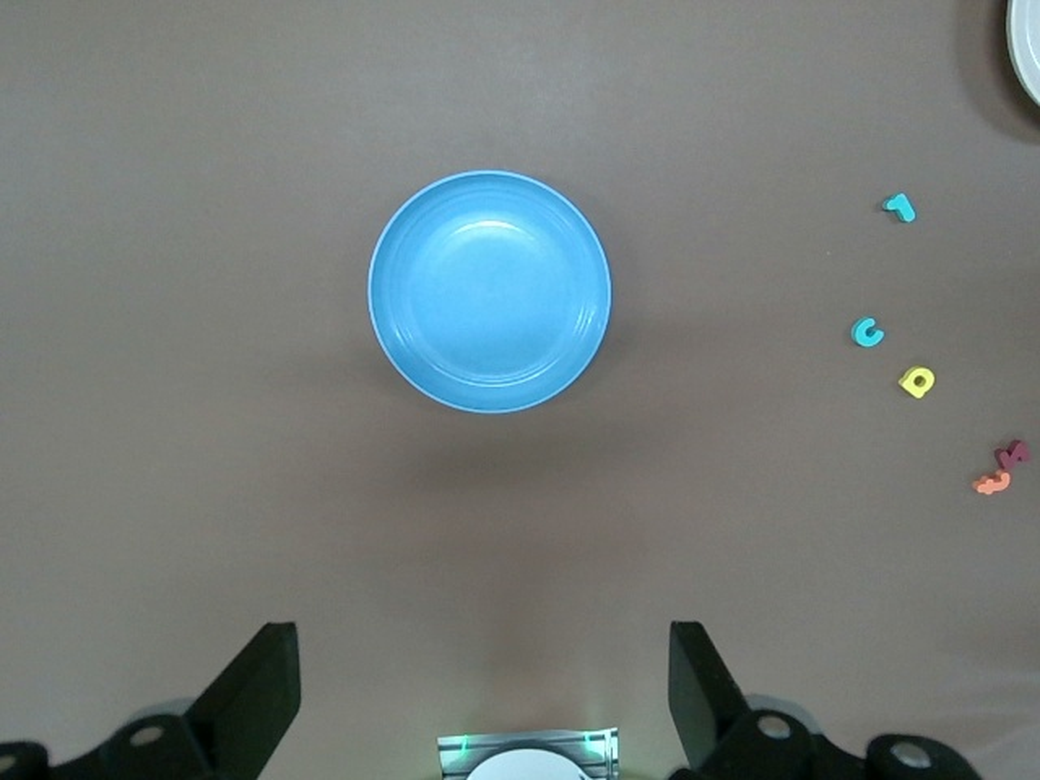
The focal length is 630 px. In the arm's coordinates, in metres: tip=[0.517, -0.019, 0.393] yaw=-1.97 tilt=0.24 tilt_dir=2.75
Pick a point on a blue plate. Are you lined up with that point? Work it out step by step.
Blue plate: at (489, 277)
Where the gripper would land: (510, 322)
Error right in the image ≈ -0.016 m
Error up in the image ≈ 0.039 m
Image right, in the arm's axes = (cos(yaw), sin(yaw)) = (cos(-1.97), sin(-1.97)) = (-0.389, -0.921)
Image up, in the arm's axes = (-sin(yaw), cos(yaw)) = (0.921, -0.389)
Move = error right × image right + error up × image up = -0.016 × (-0.389, -0.921) + 0.039 × (0.921, -0.389) = (0.042, 0.000) m
Target = tip + move = (0.517, -0.019) + (0.042, 0.000) = (0.559, -0.019) m
Distance to move = √(0.042² + 0.000²) = 0.042 m
Lined up (within 0.02 m)? 0.042 ≥ 0.02, so no
